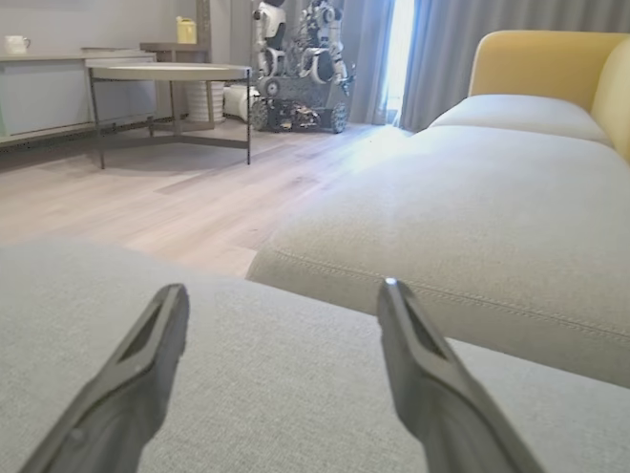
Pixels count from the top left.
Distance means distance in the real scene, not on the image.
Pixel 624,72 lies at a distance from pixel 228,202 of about 1.48 m.
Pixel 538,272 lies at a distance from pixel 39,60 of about 2.38 m.
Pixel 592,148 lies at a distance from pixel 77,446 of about 1.42 m.
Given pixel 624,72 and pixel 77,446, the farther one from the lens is pixel 624,72.
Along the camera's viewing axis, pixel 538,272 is 0.53 m out.
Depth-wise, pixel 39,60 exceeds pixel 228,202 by 0.30 m.
